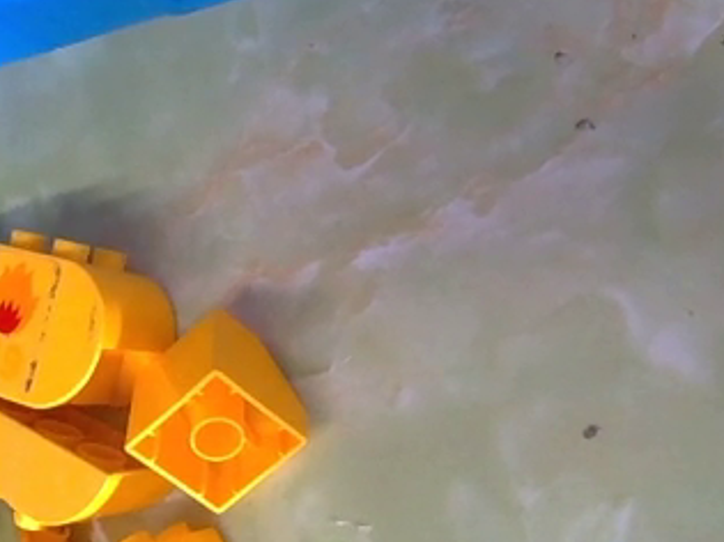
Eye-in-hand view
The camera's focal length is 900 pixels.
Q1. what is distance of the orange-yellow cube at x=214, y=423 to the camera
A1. 221 mm

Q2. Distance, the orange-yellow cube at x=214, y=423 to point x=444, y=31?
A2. 116 mm

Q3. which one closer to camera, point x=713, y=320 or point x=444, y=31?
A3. Point x=713, y=320

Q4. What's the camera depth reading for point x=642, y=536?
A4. 199 mm

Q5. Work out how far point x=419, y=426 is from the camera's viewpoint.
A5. 223 mm

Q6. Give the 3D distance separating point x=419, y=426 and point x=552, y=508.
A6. 37 mm

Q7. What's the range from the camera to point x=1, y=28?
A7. 239 mm

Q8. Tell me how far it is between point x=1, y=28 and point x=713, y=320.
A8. 196 mm

